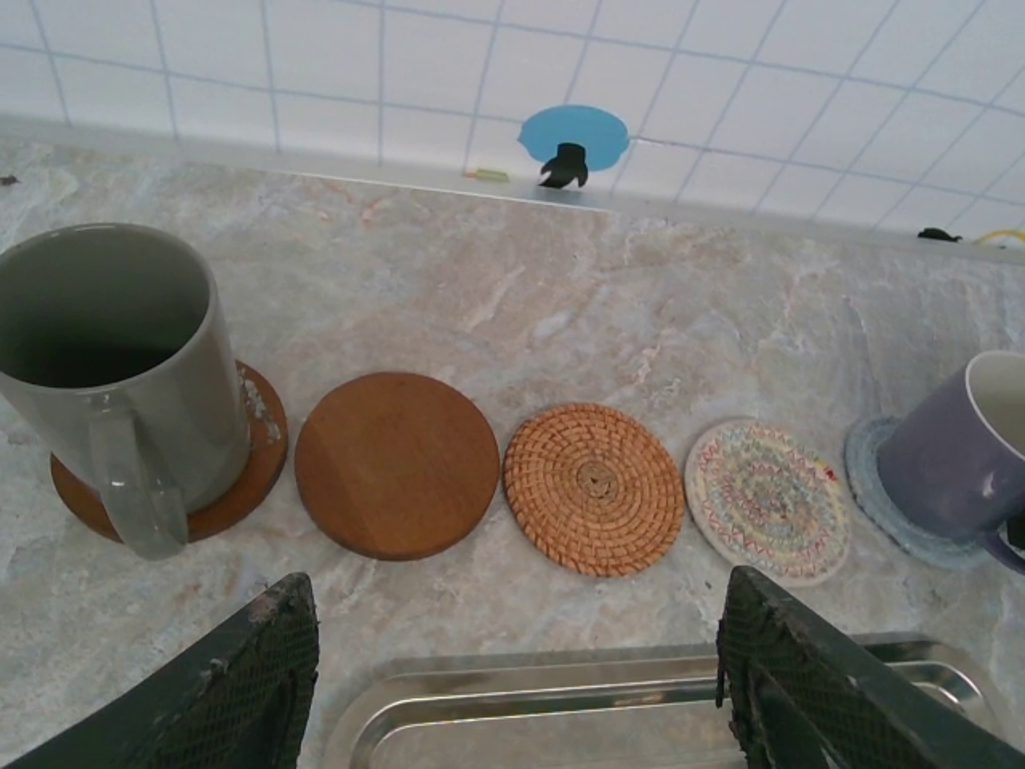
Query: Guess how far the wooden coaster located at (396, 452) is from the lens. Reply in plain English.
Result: The distance from the camera to the wooden coaster located at (396, 452) is 34.0 centimeters.
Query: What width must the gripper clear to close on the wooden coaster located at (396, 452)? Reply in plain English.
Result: The physical width of the wooden coaster located at (396, 452) comes out to 10.6 centimeters.
